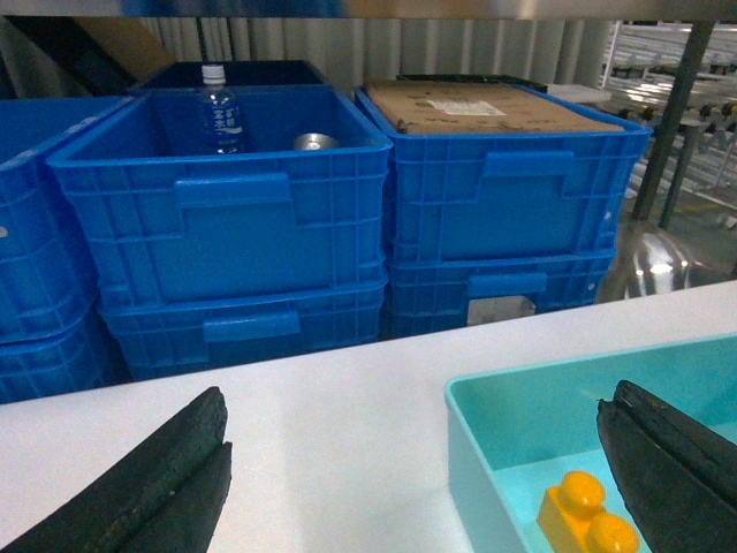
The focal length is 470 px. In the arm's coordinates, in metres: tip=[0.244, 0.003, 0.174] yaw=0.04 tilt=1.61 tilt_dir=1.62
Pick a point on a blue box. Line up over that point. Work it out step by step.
Blue box: pixel (475, 406)
Going straight down, the gripper lands: below the picture
Offset right in the picture ≈ 0.060 m
Offset up in the picture ≈ 0.179 m
Picture right, in the arm's axes = (cos(yaw), sin(yaw)) = (cos(0.04), sin(0.04)) = (0.999, 0.040)
Picture up, in the arm's axes = (-sin(yaw), cos(yaw)) = (-0.040, 0.999)
Move = offset right · picture right + offset up · picture up = 0.060 · (0.999, 0.040) + 0.179 · (-0.040, 0.999) = (0.053, 0.181) m
Target = tip + move = (0.244, 0.003) + (0.053, 0.181) = (0.297, 0.184) m
Length of the move = √(0.053² + 0.181²) = 0.189 m
Lined up to begin with (within 0.02 m)? 0.189 ≥ 0.02, so no
